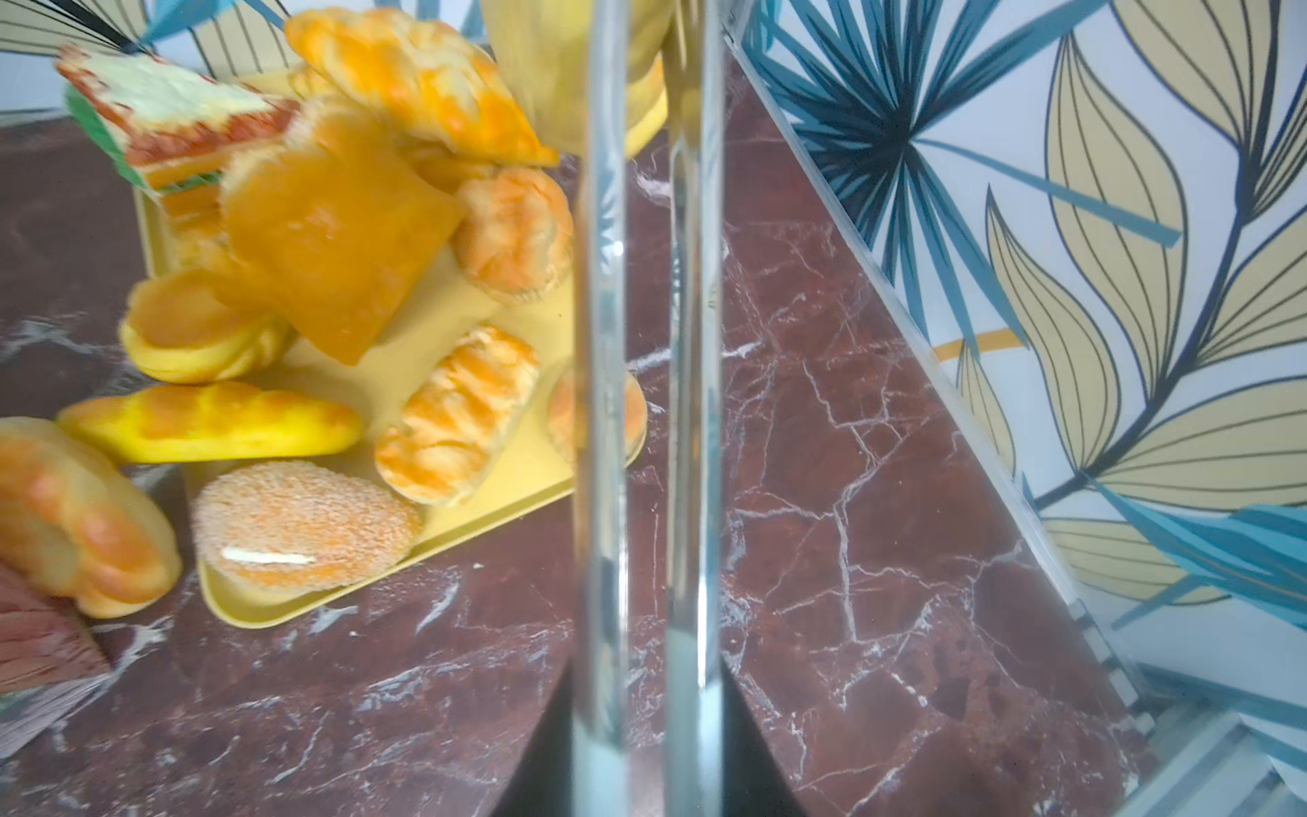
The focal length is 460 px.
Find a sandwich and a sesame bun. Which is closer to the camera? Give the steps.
Sandwich: pixel (163, 120), depth ~ 27.6 cm
Sesame bun: pixel (297, 523), depth ~ 23.4 cm
Comparison: 23.4 < 27.6
Closer to the camera: sesame bun
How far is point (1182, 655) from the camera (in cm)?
34.9
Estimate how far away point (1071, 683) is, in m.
0.321
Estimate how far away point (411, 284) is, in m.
0.239
